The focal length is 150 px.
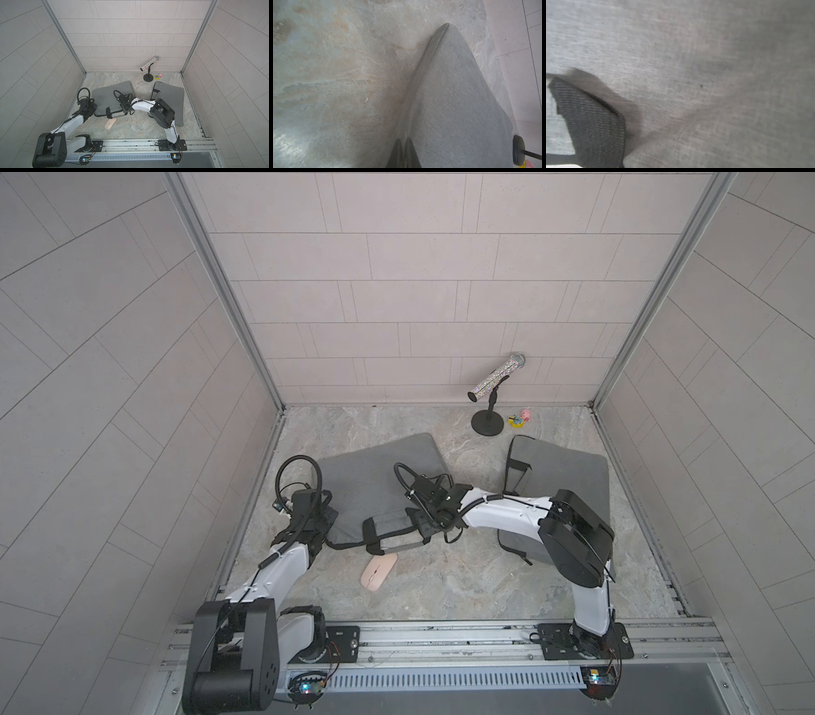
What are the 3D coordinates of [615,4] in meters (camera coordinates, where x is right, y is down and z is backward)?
(-0.035, -0.040, -0.074)

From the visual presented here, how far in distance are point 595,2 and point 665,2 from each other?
0.124ft

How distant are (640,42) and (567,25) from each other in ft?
0.13

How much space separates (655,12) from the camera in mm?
79

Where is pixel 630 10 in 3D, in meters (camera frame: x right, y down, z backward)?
(-0.027, -0.037, -0.076)

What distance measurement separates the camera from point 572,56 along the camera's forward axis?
71 mm

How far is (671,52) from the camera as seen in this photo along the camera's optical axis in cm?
8.4

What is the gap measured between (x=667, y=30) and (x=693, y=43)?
0.054ft

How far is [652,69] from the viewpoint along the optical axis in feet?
0.27

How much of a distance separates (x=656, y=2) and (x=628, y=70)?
1.48 inches

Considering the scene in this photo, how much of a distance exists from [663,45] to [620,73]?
0.093 ft

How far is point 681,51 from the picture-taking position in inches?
3.34

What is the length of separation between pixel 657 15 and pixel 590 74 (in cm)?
4.9

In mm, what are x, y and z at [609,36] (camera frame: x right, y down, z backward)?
(-39, -24, -74)

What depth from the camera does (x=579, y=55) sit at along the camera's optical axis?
0.236 feet

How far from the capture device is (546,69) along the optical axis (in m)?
0.07

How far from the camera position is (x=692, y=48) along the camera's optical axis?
0.09 meters

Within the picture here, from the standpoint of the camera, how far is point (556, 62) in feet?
0.23
